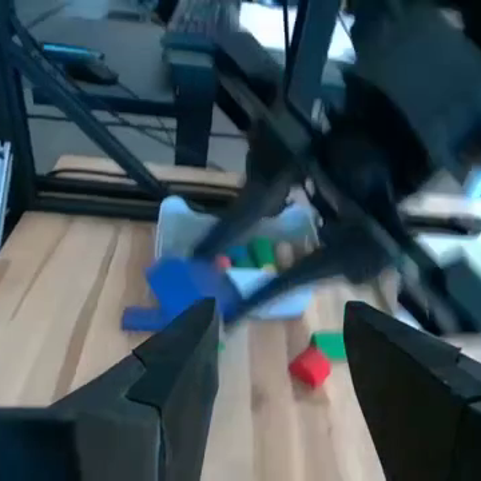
Compute the distance from the fingertips to the block @ column 309, row 366. Roughly is fine. Say it as you would aloud.
Three hundred seventy millimetres

